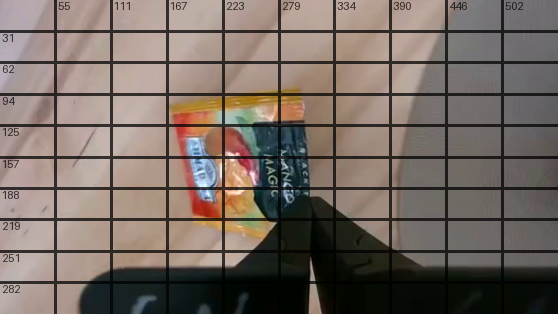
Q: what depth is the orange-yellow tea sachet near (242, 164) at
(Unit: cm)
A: 12.3 centimetres
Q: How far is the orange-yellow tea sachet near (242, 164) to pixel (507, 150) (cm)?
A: 12.2 centimetres
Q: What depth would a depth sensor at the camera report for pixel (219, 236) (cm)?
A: 15.6 centimetres
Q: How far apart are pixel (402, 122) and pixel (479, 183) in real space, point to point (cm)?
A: 4.9 centimetres
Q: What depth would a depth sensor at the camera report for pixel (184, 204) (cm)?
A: 15.4 centimetres
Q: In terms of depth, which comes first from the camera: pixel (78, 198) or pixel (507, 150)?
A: pixel (507, 150)
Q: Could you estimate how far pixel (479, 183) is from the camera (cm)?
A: 13.7 centimetres
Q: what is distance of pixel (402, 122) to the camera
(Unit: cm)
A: 13.5 centimetres
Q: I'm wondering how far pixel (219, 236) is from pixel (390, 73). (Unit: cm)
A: 11.8 centimetres
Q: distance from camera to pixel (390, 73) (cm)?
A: 13.1 centimetres
